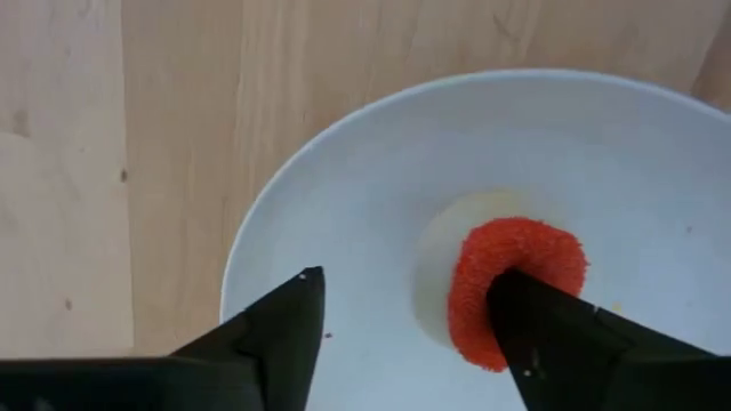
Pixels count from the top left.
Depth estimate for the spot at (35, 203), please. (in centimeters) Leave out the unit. 17.1
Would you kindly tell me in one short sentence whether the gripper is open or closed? The gripper is open.
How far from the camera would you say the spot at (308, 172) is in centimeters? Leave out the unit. 11.8
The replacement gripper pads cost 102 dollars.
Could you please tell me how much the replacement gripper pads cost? 102 dollars
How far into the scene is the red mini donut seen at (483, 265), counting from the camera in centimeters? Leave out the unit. 9.9
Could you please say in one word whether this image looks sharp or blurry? Blurry
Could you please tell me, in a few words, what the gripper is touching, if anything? A red, rough-textured soft-looking object
